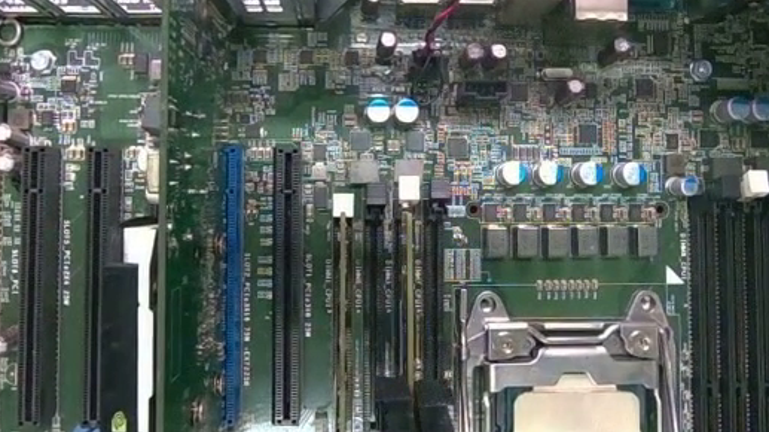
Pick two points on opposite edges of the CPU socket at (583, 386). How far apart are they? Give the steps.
Physical size ≈ 7.5 cm
Edge pixels: (460, 388), (678, 386)
Size in the image = √((678 - 460)² + (388 - 386)²) = 218 px
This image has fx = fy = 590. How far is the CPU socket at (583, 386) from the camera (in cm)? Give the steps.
Distance = focal length · physical size / size in the image = 590 · 7.5 / 218 = 20.3 cm
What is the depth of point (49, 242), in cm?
19.4
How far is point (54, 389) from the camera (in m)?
0.194
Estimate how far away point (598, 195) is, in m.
0.206
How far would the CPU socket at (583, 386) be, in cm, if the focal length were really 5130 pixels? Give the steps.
Distance = focal length · physical size / size in the image = 5130 · 7.5 / 218 = 176.5 cm
